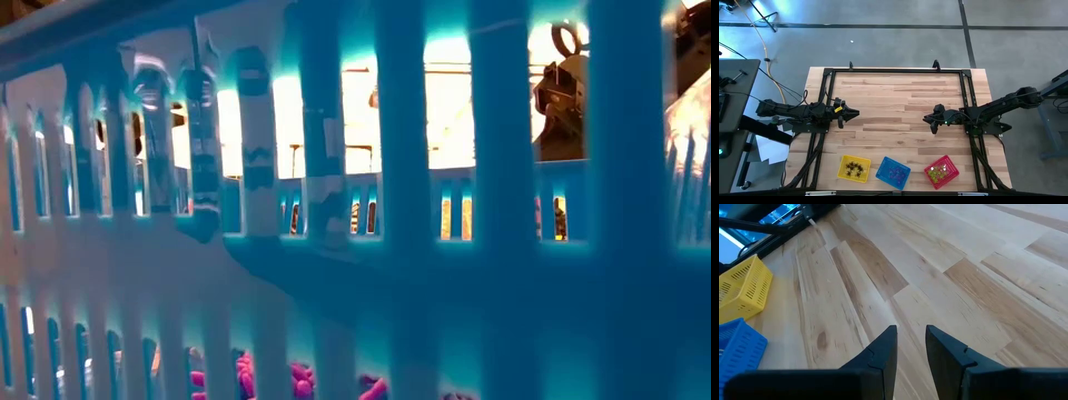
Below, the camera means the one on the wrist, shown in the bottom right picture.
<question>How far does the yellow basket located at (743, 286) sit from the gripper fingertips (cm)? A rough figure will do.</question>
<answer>Approx. 40 centimetres.</answer>
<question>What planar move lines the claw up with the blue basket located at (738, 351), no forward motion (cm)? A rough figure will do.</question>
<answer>Left 24 centimetres; down 10 centimetres.</answer>
